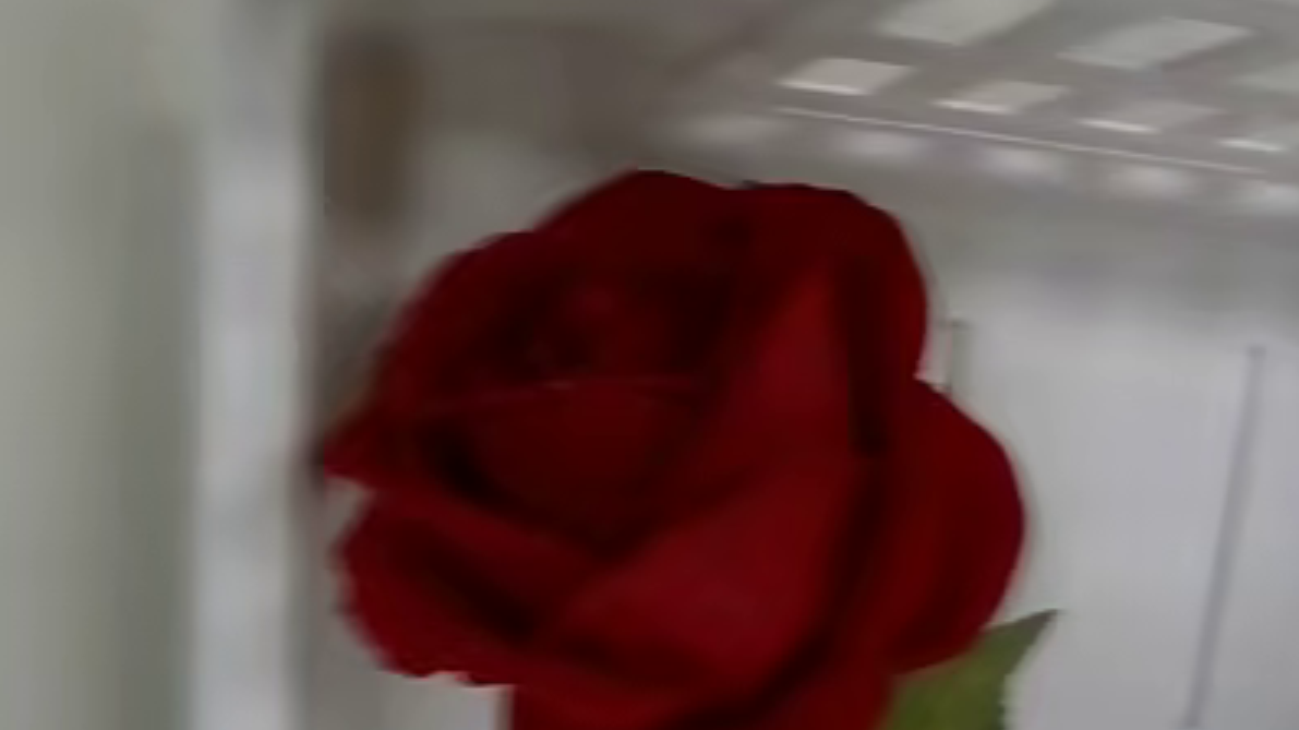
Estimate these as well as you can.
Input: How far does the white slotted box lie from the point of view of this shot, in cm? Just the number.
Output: 16.5
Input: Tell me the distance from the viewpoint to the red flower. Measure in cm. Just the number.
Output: 14.7
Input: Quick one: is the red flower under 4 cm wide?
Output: No
